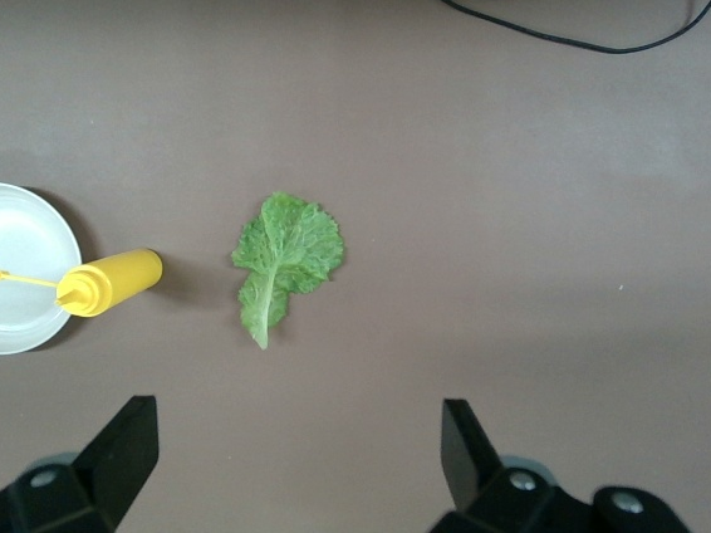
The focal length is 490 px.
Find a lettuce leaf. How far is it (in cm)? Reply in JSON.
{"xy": [284, 260], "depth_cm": 55.0}
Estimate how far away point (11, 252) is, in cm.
56.7
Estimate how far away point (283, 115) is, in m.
0.561
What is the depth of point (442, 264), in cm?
57.2
